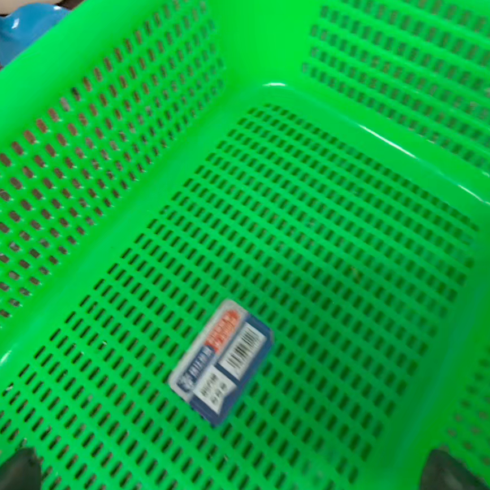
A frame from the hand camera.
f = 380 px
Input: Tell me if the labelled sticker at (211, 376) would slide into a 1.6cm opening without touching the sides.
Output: no
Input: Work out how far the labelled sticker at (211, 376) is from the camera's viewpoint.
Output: 0.201m
